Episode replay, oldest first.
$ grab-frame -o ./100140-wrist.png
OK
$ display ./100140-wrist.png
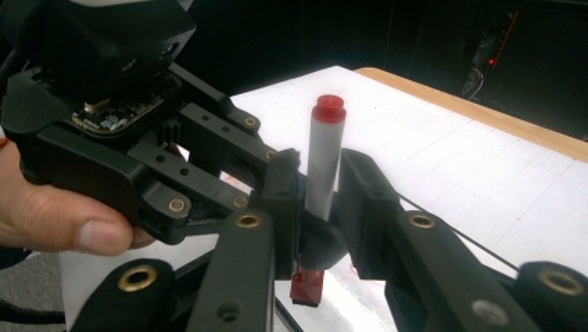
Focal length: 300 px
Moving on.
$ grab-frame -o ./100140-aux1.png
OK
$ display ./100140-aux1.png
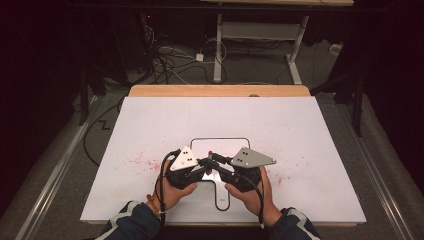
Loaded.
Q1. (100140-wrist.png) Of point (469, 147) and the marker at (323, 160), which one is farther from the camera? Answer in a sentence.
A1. Of the marker at (323, 160) and point (469, 147), the more remote from the camera is point (469, 147).

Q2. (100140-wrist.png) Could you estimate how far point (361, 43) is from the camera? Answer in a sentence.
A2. Point (361, 43) sits 1357 millimetres from the camera.

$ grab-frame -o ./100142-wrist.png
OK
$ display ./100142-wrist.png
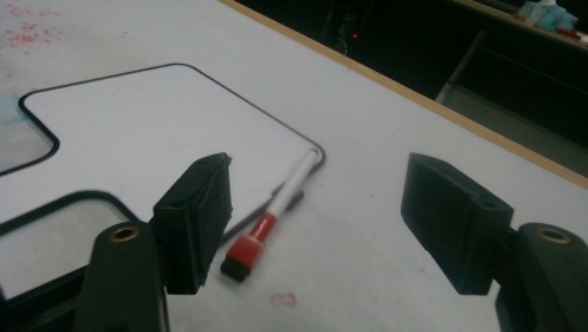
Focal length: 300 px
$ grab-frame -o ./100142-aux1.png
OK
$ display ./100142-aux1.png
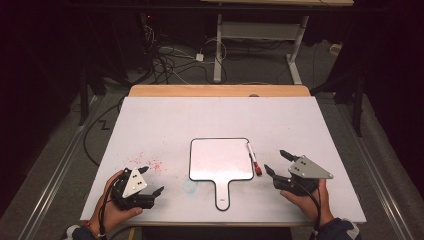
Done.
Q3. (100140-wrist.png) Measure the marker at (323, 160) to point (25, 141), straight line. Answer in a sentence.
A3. From the marker at (323, 160) to point (25, 141) it is 90 millimetres.

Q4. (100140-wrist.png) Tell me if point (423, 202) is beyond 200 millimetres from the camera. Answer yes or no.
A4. Yes.

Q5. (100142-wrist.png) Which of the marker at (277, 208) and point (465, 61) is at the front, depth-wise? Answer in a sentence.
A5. Out of the marker at (277, 208) and point (465, 61), closest to the camera is the marker at (277, 208).

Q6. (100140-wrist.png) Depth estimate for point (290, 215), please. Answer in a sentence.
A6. Looking through the camera, point (290, 215) is about 83 millimetres away.

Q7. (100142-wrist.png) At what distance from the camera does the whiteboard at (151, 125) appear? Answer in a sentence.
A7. Seen from the camera, the whiteboard at (151, 125) lies at a depth of 243 millimetres.

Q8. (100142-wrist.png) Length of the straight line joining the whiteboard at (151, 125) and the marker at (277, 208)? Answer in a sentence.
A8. The Euclidean distance from the whiteboard at (151, 125) to the marker at (277, 208) measures 127 millimetres.

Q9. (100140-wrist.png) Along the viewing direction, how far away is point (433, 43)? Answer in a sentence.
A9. Seen from the camera, point (433, 43) lies at a depth of 1338 millimetres.

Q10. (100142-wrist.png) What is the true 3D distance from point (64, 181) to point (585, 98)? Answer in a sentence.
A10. The distance from point (64, 181) to point (585, 98) is 1707 millimetres.

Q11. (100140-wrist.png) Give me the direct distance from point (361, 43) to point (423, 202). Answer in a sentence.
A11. A straight line from point (361, 43) to point (423, 202) would be 1230 millimetres long.

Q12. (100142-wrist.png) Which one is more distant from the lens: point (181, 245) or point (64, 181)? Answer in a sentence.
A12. Between point (181, 245) and point (64, 181), the one lying at greater depth is point (64, 181).

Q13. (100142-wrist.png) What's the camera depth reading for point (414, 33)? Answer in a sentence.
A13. The distance from the camera to point (414, 33) comes out to 1590 millimetres.

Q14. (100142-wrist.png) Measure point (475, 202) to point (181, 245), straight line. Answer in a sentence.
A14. The estimated distance from point (181, 245) to point (475, 202) is 71 millimetres.

